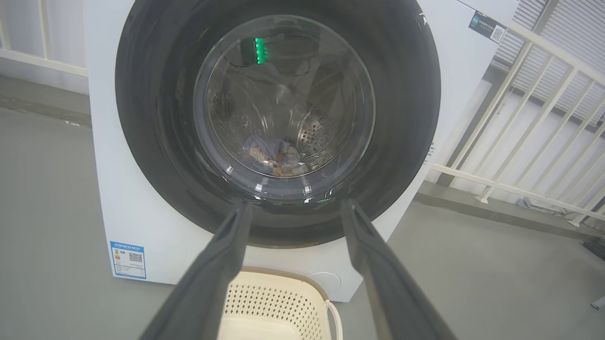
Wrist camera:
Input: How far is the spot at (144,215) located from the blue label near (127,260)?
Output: Just about 13.5 centimeters.
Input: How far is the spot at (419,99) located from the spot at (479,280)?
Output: Just about 89.0 centimeters.
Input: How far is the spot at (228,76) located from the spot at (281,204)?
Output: Just about 23.3 centimeters.
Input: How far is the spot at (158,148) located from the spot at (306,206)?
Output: Just about 25.9 centimeters.
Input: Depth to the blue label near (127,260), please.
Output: Close to 46.4 centimeters.
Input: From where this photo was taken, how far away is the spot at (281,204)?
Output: I'd estimate 41.9 centimeters.
